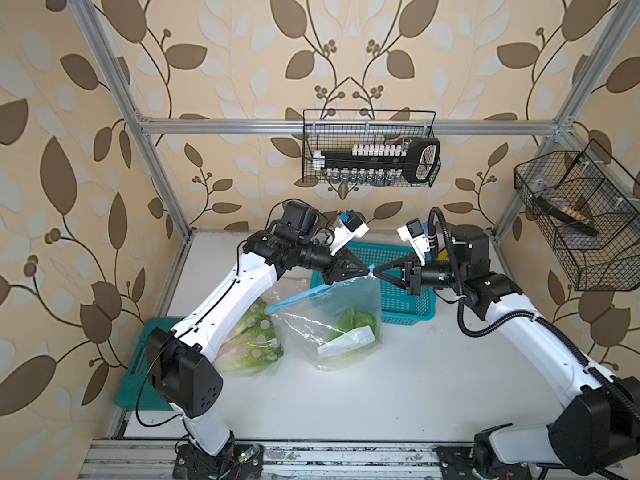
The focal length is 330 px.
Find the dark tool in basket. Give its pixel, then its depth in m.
(581, 226), 0.764 m
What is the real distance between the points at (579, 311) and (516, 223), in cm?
39.9
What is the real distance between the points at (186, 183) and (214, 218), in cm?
16.1
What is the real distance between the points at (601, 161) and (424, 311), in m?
0.568
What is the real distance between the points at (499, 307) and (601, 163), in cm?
56.0
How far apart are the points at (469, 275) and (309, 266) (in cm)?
30.3
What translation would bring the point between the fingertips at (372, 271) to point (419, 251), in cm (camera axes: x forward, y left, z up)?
-5.5, -8.6, 4.3
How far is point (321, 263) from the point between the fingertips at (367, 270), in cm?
11.9
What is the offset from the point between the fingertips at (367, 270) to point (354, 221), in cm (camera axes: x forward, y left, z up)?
-8.0, 3.7, 9.6
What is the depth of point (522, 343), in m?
0.513
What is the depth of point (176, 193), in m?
1.150
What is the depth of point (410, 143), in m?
0.808
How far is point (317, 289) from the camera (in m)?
0.752
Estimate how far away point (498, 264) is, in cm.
113.1
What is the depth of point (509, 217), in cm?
118.3
